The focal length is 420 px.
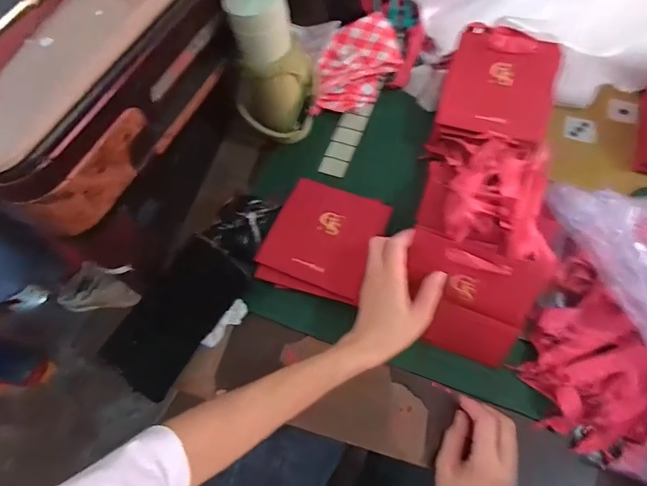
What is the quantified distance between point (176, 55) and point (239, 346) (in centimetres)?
34.8

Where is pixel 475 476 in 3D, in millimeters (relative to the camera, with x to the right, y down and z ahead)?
(148, 227, 406)

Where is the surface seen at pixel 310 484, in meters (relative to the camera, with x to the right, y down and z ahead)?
(-0.017, 0.320, 0.553)

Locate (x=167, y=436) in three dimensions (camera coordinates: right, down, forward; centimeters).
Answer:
(-13.1, 16.2, 34.9)

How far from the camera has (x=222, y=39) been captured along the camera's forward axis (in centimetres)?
51.0

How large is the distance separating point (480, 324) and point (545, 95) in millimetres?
332

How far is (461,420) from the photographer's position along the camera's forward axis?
0.45 meters

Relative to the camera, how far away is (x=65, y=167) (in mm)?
379

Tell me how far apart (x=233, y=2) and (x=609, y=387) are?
58.6cm

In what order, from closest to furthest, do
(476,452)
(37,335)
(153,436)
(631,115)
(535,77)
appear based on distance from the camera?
(153,436), (476,452), (535,77), (631,115), (37,335)

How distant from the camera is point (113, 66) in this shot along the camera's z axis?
390 mm

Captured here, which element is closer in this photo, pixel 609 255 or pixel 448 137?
pixel 609 255

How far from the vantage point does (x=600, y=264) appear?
1.451 feet

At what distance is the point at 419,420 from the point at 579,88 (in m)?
0.56

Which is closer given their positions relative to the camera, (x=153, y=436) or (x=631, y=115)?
(x=153, y=436)

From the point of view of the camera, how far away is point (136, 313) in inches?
22.93

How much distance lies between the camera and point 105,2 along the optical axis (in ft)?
1.35

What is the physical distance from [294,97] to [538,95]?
1.091ft

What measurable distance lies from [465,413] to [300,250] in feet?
0.89

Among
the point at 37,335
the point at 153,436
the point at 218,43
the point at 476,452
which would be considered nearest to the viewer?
the point at 153,436

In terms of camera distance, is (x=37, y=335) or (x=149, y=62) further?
(x=37, y=335)

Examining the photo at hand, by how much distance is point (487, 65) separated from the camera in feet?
1.86

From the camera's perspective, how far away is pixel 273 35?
506 millimetres
